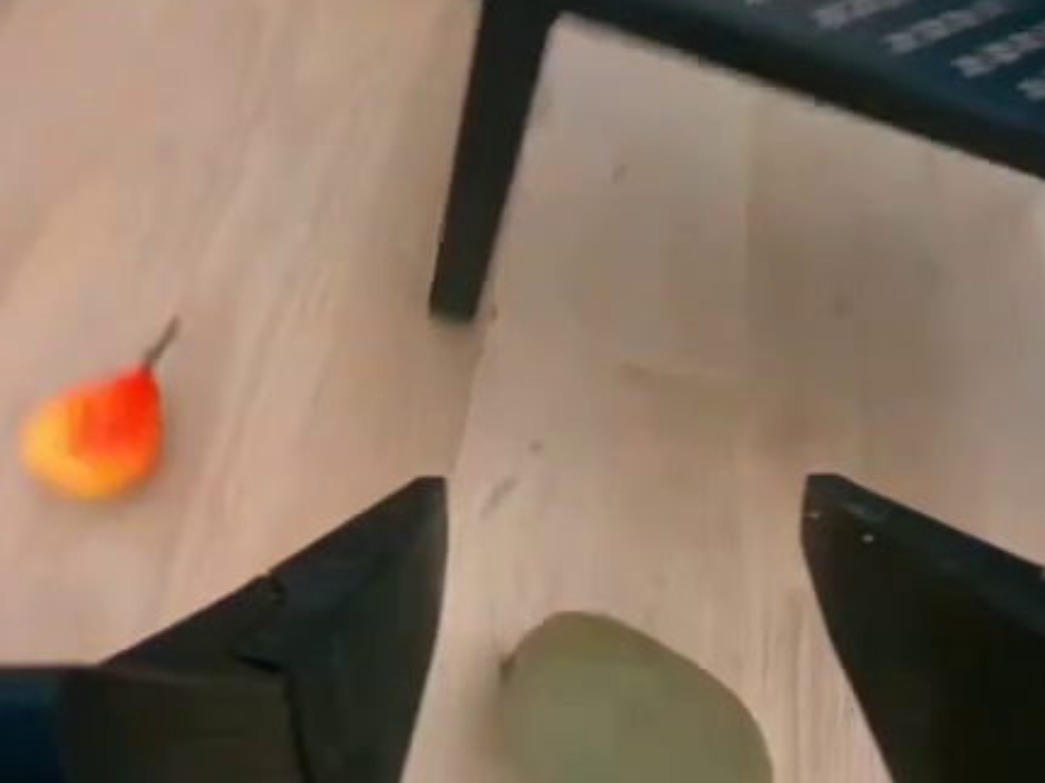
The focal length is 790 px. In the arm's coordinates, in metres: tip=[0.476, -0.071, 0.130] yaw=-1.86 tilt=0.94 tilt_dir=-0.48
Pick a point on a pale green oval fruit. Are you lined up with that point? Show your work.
Pale green oval fruit: pixel (631, 733)
Going straight down, the gripper lands at: (469, 675)
Error right in the image ≈ 0.031 m
Error up in the image ≈ -0.018 m
Image right, in the arm's axes = (cos(yaw), sin(yaw)) = (cos(-1.86), sin(-1.86)) = (-0.285, -0.958)
Image up, in the arm's axes = (-sin(yaw), cos(yaw)) = (0.958, -0.285)
Move = error right × image right + error up × image up = 0.031 × (-0.285, -0.958) + (-0.018) × (0.958, -0.285) = (-0.026, -0.025) m
New position = tip + move = (0.476, -0.071) + (-0.026, -0.025) = (0.450, -0.096) m
Distance to move = √((-0.026)² + (-0.025)²) = 0.036 m
Lined up (within 0.02 m)? 0.036 ≥ 0.02, so no
